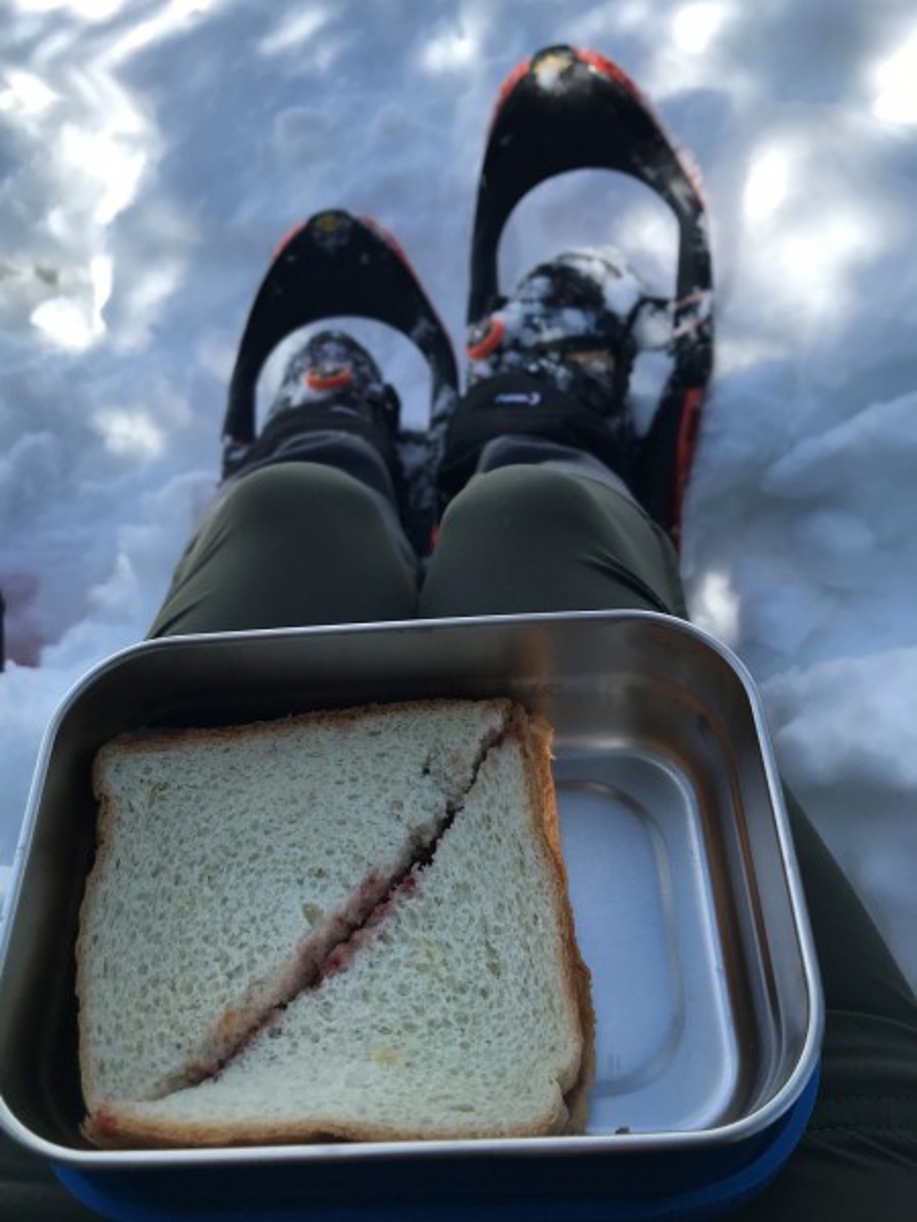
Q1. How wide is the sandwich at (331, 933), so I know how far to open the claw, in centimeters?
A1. 11.6

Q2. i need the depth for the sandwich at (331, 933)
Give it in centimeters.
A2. 41.7

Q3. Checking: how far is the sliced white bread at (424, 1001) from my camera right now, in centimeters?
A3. 40.8

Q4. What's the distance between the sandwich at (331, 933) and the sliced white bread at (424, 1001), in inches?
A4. 1.1

